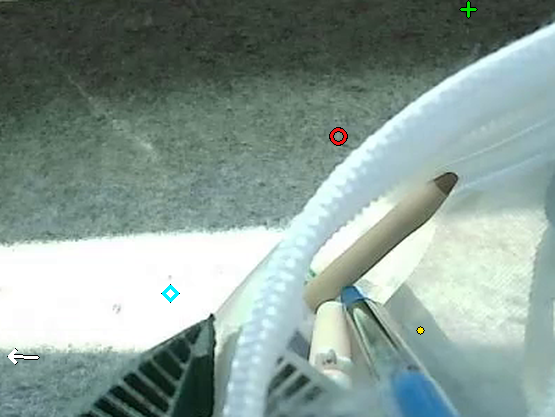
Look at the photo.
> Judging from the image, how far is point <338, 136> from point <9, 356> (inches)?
approx. 7.6 inches
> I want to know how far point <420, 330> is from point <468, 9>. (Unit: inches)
approx. 8.1 inches
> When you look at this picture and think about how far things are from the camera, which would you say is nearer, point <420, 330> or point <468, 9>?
point <420, 330>
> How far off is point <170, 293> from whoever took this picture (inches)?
approx. 11.2 inches
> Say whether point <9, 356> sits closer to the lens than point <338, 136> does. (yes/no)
yes
